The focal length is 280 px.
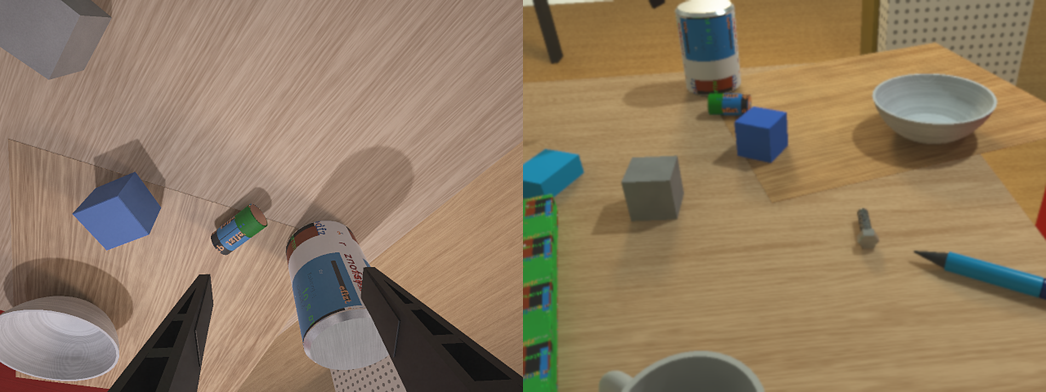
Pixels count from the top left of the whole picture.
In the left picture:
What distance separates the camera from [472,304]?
74.08 inches

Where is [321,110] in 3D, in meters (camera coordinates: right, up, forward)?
(0.048, 0.069, 0.225)

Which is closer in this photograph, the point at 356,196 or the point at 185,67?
the point at 185,67

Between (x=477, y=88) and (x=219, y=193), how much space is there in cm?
23.0

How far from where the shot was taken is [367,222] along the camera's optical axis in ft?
0.944

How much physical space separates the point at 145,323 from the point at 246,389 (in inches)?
95.11

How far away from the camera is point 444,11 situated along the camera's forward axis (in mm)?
194

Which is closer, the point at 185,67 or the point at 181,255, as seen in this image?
the point at 185,67

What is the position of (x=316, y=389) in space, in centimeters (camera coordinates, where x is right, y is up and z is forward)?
(46.7, -163.6, 236.7)

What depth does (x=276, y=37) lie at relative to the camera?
0.647ft

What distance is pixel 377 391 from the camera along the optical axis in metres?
1.827

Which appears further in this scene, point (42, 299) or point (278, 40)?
point (42, 299)

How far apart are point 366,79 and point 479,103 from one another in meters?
0.100

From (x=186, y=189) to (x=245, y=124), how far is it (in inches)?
3.23

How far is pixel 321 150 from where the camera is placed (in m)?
0.243

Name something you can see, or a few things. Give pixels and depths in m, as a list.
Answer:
- can (332, 296): 0.203 m
- battery (238, 230): 0.252 m
- cube (118, 211): 0.215 m
- bowl (58, 339): 0.341 m

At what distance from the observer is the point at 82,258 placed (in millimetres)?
290

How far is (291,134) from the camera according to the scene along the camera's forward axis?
235mm
